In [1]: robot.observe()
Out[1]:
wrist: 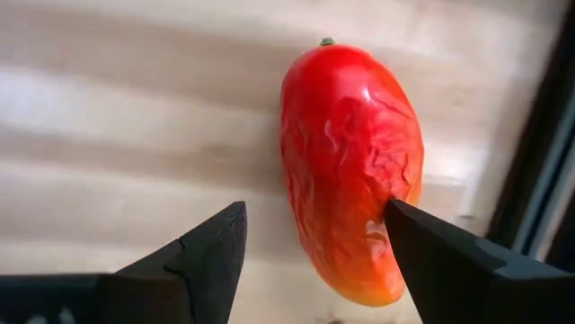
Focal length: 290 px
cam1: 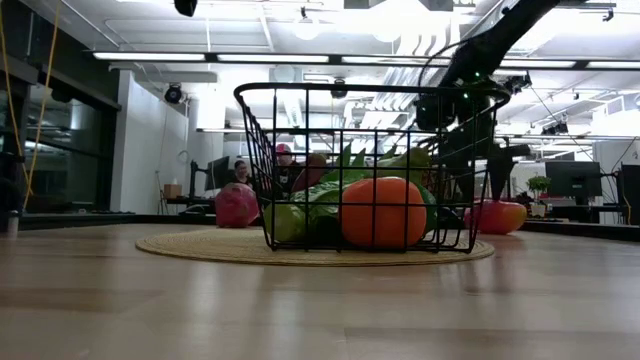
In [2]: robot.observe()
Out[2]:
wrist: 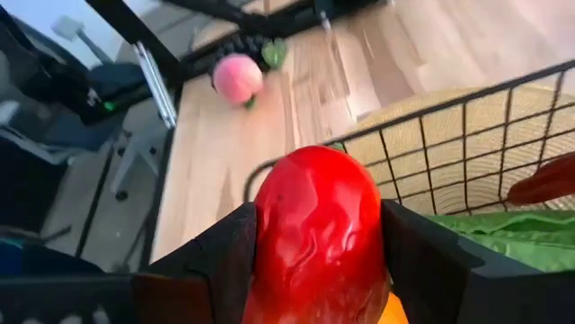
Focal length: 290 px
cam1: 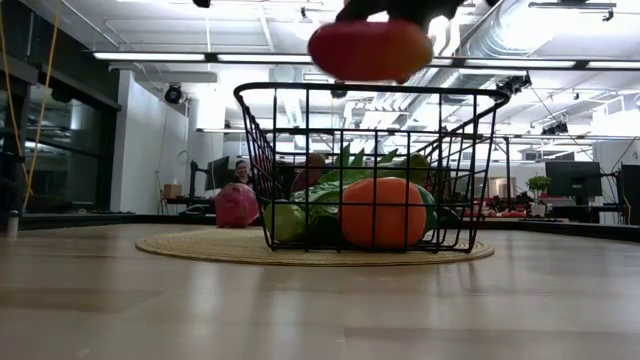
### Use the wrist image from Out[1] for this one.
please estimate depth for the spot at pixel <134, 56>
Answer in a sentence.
The depth of the spot at pixel <134, 56> is 13.7 cm.

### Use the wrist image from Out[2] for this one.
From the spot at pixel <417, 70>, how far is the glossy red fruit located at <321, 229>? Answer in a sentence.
The spot at pixel <417, 70> and the glossy red fruit located at <321, 229> are 35.3 cm apart.

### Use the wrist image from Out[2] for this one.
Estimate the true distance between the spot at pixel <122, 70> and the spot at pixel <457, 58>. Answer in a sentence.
distance from the spot at pixel <122, 70> to the spot at pixel <457, 58> is roughly 145.8 cm

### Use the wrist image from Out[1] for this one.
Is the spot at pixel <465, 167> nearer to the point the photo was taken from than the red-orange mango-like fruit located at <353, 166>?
No

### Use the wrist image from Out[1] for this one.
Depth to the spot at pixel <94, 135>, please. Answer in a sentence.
The estimated depth of the spot at pixel <94, 135> from the camera is 14.3 cm.

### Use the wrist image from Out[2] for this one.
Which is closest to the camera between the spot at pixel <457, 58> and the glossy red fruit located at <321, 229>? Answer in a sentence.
Checking the spot at pixel <457, 58> against the glossy red fruit located at <321, 229>, the one with less depth is the glossy red fruit located at <321, 229>.

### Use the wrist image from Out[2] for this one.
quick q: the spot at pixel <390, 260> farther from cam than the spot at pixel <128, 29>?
No

